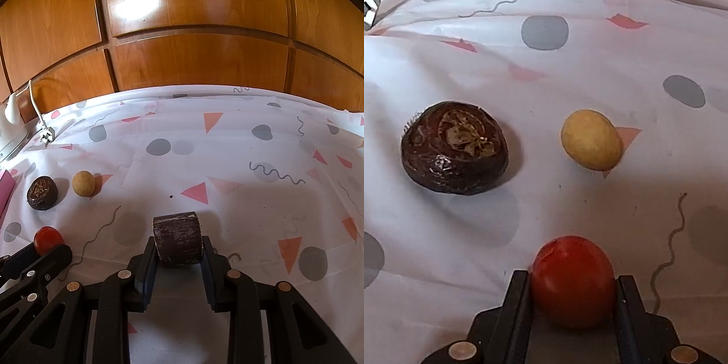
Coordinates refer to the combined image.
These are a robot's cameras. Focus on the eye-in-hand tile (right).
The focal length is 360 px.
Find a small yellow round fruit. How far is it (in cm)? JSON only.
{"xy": [591, 140], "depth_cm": 15.4}
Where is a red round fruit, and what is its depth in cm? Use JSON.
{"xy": [572, 288], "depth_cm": 10.4}
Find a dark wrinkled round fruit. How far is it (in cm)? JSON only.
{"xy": [456, 148], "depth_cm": 13.2}
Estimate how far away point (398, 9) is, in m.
0.258
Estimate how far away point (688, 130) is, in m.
0.197
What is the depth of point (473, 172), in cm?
13.4
